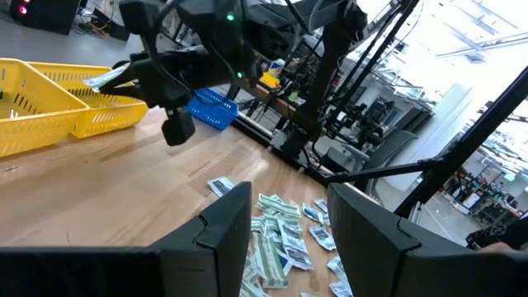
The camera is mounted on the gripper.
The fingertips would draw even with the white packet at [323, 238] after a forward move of 12 inches.
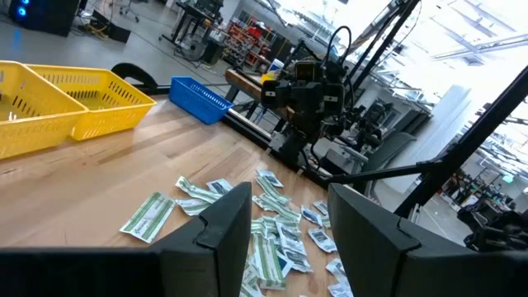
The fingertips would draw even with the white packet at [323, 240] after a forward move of 12 inches.
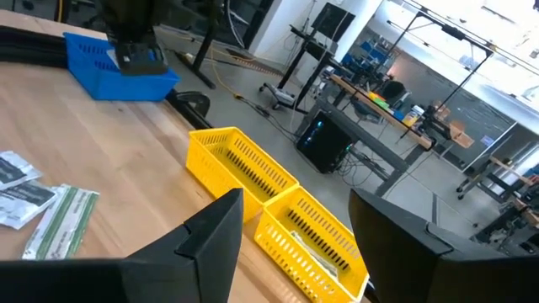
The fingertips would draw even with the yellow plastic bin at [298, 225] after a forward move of 10 inches.
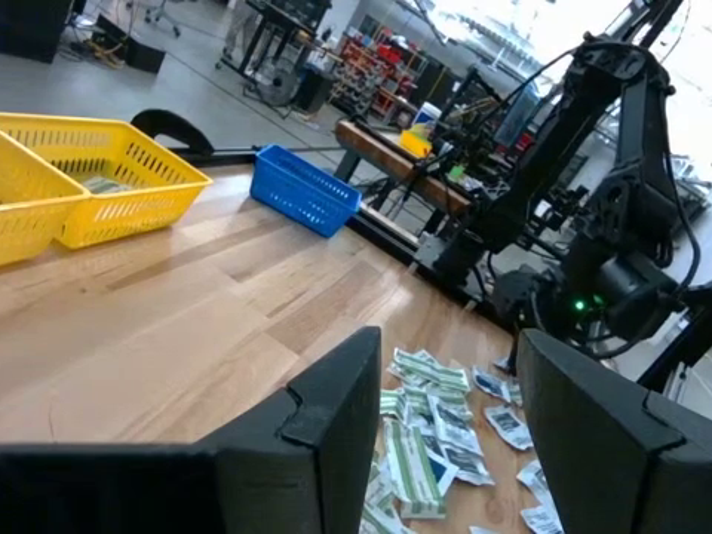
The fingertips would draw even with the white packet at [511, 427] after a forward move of 12 inches.
